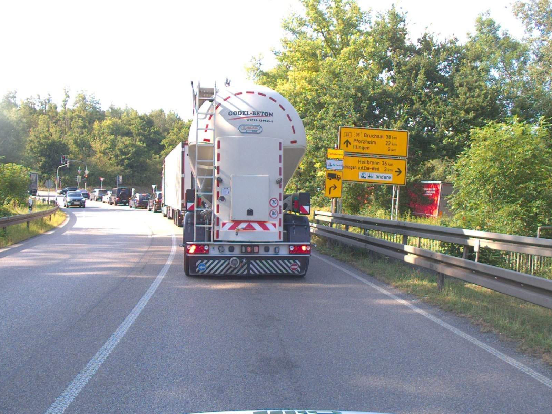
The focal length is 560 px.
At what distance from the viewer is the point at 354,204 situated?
35522 mm

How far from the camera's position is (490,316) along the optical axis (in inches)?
291

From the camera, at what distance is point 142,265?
485 inches

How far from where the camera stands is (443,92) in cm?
2986

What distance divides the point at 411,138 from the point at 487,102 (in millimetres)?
4428

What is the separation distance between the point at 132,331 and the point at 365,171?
16.3 m

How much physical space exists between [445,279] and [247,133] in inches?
188

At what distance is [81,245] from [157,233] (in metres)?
6.15

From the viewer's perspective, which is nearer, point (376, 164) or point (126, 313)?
point (126, 313)

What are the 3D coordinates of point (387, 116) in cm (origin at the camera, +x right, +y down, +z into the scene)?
(547, -426, 2745)

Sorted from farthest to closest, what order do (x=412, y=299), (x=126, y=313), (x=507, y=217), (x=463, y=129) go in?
1. (x=463, y=129)
2. (x=507, y=217)
3. (x=412, y=299)
4. (x=126, y=313)

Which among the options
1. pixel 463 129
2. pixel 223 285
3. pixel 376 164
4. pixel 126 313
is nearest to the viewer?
pixel 126 313

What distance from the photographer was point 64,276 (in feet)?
35.0

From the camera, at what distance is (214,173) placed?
11546mm

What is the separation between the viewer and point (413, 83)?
2933cm

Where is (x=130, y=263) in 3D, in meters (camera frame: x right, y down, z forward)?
(-3.40, 1.25, 12.97)

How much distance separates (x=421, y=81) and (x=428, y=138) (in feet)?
9.84

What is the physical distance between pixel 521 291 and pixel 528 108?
31.0 meters

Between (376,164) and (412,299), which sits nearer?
(412,299)

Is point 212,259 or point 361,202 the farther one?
point 361,202

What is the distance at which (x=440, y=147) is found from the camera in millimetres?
27139

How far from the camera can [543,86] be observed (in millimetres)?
38962

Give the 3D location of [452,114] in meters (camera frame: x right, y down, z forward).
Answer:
(8.73, -4.37, 27.71)
